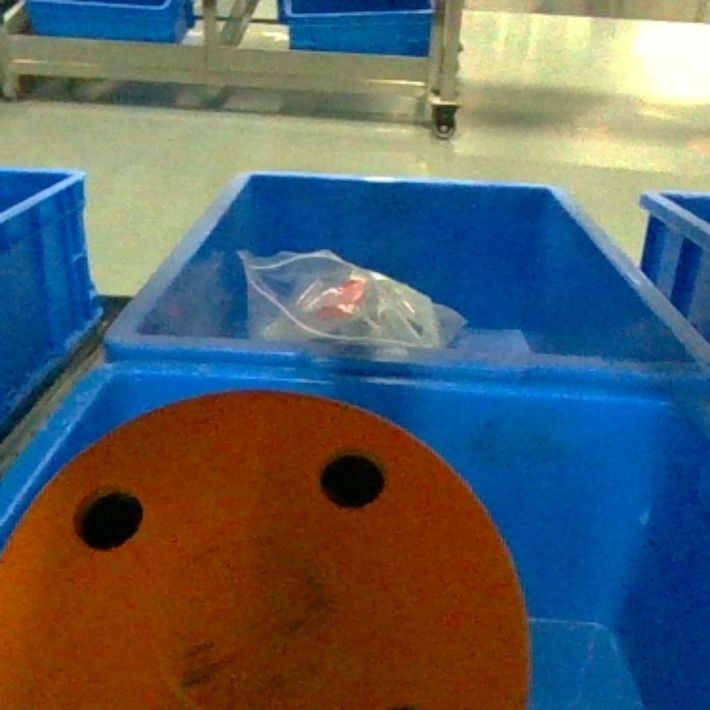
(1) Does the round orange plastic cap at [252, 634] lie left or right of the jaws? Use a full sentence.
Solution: The lateral correction needed for the round orange plastic cap at [252, 634] is to the left.
